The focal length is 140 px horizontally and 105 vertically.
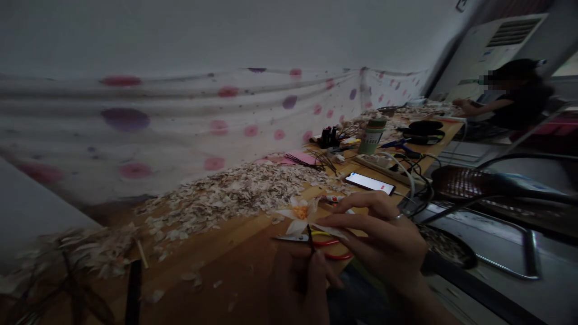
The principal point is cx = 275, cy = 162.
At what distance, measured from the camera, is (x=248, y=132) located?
65.2 centimetres

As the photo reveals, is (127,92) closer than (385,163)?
Yes

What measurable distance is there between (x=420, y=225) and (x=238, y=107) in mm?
1258

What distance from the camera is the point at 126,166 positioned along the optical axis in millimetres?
473

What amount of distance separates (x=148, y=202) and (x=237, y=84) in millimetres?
664

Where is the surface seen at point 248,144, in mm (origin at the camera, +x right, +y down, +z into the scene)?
(-130, -116, 684)

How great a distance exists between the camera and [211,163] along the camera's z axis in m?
0.630

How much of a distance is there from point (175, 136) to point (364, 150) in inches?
32.62

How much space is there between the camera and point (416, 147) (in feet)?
2.640

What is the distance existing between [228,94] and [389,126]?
1213 millimetres

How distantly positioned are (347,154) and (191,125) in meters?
0.737

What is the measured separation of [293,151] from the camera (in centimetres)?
82.2

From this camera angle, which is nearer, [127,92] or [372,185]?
[127,92]

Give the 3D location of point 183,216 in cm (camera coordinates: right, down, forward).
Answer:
(-29.7, 22.7, 45.7)

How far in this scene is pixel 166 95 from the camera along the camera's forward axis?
42.0cm

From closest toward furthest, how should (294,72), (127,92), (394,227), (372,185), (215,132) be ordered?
1. (394,227)
2. (127,92)
3. (372,185)
4. (215,132)
5. (294,72)

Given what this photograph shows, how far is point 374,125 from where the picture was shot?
65.3 cm

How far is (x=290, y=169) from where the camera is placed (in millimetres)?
620

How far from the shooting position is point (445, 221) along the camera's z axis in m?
1.064

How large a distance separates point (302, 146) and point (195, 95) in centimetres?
62.8

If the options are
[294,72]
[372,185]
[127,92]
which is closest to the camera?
[127,92]

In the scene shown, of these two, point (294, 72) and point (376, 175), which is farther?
point (294, 72)

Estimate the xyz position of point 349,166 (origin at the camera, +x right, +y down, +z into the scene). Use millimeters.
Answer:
(330, 23, 643)
